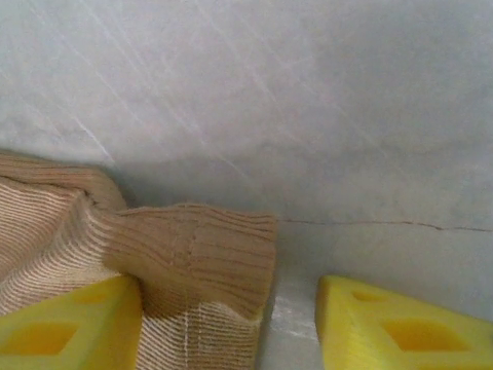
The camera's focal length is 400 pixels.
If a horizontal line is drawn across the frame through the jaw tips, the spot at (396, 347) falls below it.
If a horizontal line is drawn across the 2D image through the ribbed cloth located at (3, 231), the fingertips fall below it.
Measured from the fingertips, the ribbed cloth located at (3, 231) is 0.075 m away.
